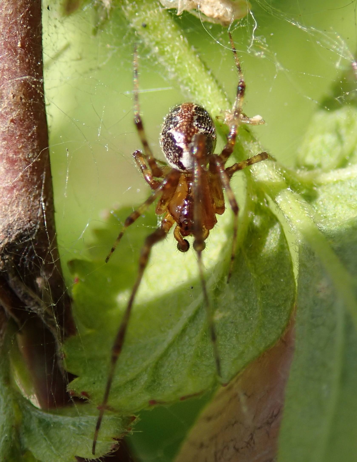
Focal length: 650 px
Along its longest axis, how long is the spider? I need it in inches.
Along its longest axis, the spider measures 0.8in.
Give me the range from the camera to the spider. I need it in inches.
The distance between the camera and the spider comes out to 1.3in.
